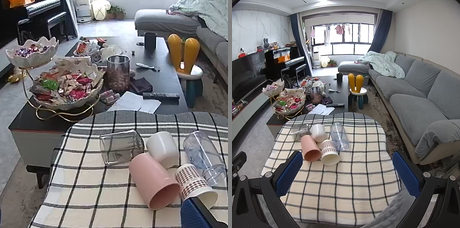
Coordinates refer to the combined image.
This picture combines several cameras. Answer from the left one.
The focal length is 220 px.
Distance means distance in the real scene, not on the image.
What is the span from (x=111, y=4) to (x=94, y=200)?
483.1 cm

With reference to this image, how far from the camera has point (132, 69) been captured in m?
1.174

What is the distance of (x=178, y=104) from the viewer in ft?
2.870

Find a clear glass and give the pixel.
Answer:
[121, 147]

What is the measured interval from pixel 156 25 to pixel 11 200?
2352 millimetres

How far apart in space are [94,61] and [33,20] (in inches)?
71.42

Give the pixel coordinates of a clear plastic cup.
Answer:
[203,156]

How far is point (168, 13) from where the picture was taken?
2584 mm

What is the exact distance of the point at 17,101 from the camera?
1.772 meters

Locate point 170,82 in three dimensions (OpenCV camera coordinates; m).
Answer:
(0.279, -0.158, 1.047)

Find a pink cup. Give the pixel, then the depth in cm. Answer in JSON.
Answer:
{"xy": [153, 185], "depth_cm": 38.3}

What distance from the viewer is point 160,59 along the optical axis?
51.35 inches

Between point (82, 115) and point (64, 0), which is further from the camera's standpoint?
point (64, 0)

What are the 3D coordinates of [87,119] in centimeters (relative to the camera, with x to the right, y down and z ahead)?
(-7.9, 1.7, 65.2)

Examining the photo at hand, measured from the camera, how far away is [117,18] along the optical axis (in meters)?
4.574

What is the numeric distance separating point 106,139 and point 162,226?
25.4cm

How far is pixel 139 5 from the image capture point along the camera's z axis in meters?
4.424

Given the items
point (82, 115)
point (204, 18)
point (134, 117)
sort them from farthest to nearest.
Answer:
1. point (204, 18)
2. point (82, 115)
3. point (134, 117)

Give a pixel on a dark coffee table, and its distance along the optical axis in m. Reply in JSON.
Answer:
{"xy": [164, 80], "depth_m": 1.057}

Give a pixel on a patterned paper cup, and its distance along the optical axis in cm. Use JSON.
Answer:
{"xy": [194, 185], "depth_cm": 38.1}

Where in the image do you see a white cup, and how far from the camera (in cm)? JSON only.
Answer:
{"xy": [162, 144], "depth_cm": 47.6}

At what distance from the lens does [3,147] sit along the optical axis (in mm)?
1287
